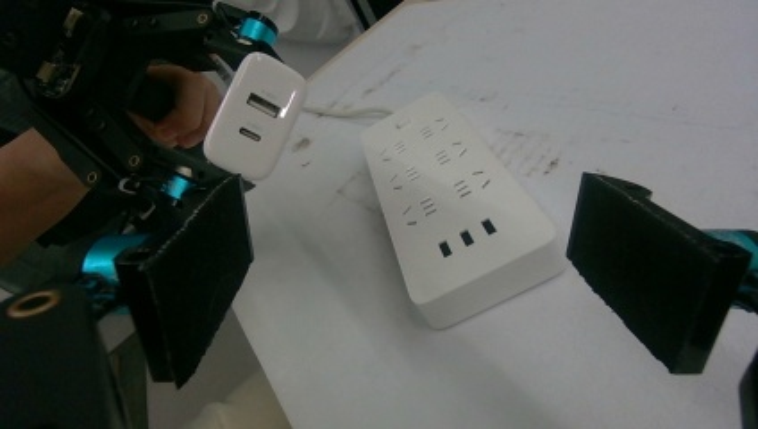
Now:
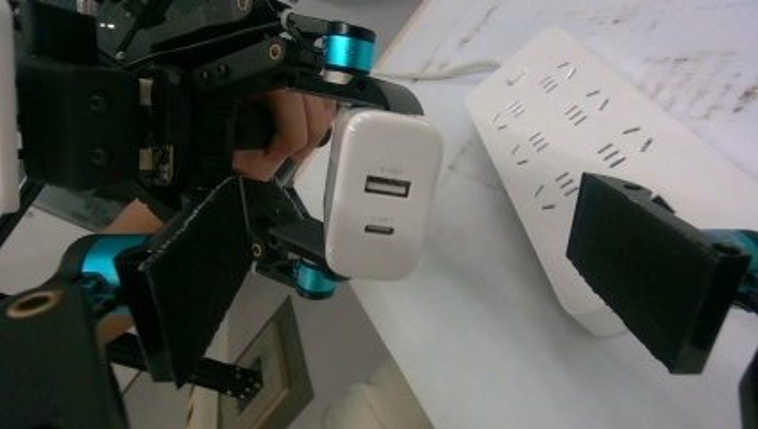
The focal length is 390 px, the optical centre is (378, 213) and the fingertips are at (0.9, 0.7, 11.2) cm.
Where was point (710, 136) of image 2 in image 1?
[528, 188]
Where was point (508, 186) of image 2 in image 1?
[384, 207]
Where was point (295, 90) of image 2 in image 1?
[209, 49]
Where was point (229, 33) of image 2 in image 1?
[166, 1]
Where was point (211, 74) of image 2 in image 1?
[141, 22]
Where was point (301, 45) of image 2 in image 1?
[224, 24]
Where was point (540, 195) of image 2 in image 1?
[407, 214]
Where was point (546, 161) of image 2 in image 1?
[415, 188]
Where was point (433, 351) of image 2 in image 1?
[296, 347]
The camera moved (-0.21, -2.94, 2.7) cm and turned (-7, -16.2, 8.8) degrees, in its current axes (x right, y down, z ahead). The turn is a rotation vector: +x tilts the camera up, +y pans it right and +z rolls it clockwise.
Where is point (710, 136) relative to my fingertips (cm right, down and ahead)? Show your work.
Same point in image 1: (528, 188)
Lens distortion: small
With the camera's turn undone = (528, 188) rotated by (7, 16.2, -8.8) degrees = (668, 94)
Disparity in x = 668 - 710 = -42 px
Pixels from centre = 668 - 378 = 290 px
Depth = (focal length · move right - pixels from centre · move ahead) / disparity = (390 · (-0.21) - 290 · 2.7) / (-42) = (-81.9 - 783) / (-42) = -864.9 / (-42) = 20.6 cm
Right of the camera ≈ 17.7 cm
Down from the camera ≈ -4.1 cm
From the fingertips = (right, down, depth) - fingertips = (17.7, -4.1, 20.6) - (0.9, 0.7, 11.2) = (16.8, -4.8, 9.4) cm
Between the fingers? no
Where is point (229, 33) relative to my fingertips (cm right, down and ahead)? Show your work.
Same point in image 1: (166, 1)
Lens distortion: small
With the camera's turn undone = (166, 1) rotated by (7, 16.2, -8.8) degrees = (253, -9)
Disparity in y = -9 - 33 = -42 px
Pixels from centre = -9 - 213 = -222 px
Depth = (focal length · move down - pixels from centre · move ahead) / disparity = (390 · (-2.94) - (-222) · 2.7) / (-42) = (-1146.6 - (-599.4)) / (-42) = -547.2 / (-42) = 13.0 cm
Right of the camera = (x - centre x) · depth / focal length = (229 - 378) · 13.0 / 390 = -5.0 cm
Down from the camera = (y - centre y) · depth / focal length = (33 - 213) · 13.0 / 390 = -6.0 cm
From the fingertips = (right, down, depth) - fingertips = (-5.0, -6.0, 13.0) - (0.9, 0.7, 11.2) = (-5.9, -6.7, 1.8) cm
Between the fingers? no
